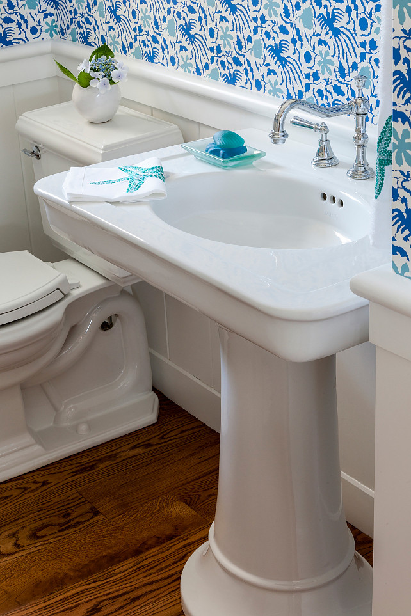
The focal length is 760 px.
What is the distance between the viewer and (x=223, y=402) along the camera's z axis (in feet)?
4.48

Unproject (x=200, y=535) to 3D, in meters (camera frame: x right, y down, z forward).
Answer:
(-0.01, 0.52, 1.72)

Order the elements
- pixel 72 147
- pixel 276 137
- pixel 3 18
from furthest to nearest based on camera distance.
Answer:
pixel 3 18, pixel 72 147, pixel 276 137

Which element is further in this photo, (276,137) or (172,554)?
(172,554)

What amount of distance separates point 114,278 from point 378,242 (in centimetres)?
99

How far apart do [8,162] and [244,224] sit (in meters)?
1.24

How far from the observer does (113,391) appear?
2166mm

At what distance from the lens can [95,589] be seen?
1.58m

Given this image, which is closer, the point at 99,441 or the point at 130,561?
the point at 130,561

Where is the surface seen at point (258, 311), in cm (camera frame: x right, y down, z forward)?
(7, 0, 94)

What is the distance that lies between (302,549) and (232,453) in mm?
209

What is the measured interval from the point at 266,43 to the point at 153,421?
1.08 metres

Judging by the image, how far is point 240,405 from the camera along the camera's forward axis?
4.26ft

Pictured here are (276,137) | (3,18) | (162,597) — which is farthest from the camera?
(3,18)

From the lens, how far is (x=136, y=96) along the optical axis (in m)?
2.06

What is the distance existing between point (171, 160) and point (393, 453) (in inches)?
29.6

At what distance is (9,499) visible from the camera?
1873 millimetres

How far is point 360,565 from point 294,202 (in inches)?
27.4

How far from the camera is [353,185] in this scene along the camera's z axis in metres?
1.28

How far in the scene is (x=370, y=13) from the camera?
132 cm

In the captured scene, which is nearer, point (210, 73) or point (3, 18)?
point (210, 73)

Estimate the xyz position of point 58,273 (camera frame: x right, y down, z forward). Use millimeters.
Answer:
(-372, -87, 1920)

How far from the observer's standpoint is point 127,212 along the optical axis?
4.02 ft
